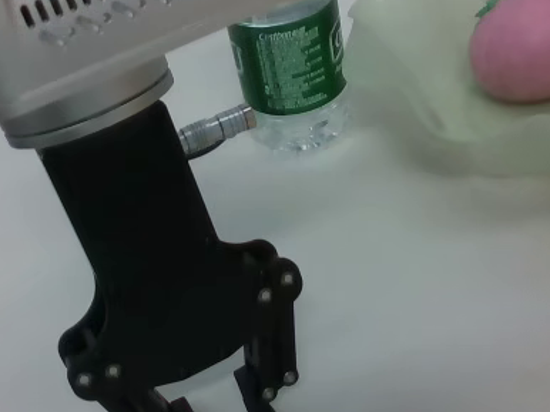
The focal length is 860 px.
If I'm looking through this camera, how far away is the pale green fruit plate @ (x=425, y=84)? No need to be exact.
50 centimeters
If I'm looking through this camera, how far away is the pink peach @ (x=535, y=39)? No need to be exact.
44 centimeters
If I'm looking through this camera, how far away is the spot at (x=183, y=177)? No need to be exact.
24 centimeters
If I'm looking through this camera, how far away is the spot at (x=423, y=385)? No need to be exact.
35 centimeters
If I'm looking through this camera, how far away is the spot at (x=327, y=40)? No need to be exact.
45 centimeters
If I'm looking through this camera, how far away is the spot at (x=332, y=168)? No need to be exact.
47 centimeters
